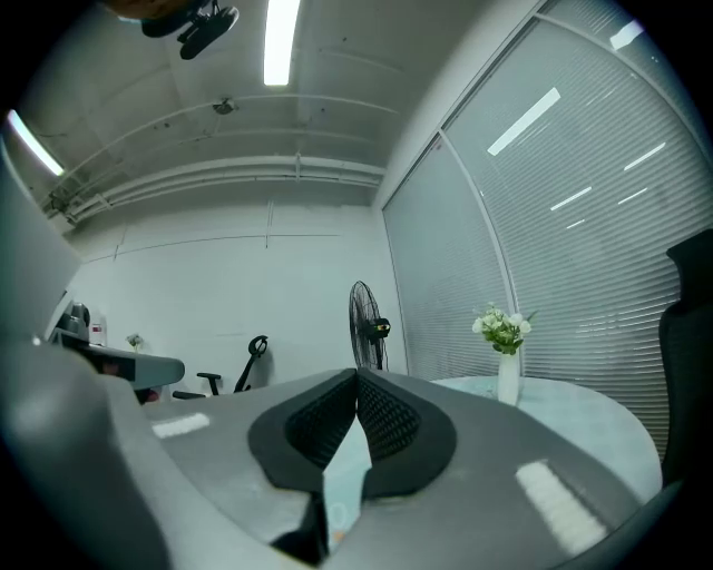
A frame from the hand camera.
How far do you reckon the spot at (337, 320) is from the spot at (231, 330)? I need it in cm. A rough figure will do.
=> It's about 112 centimeters.
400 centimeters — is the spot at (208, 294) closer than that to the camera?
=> Yes.
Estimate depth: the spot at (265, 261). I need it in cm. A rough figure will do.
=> It's about 172 centimeters away.
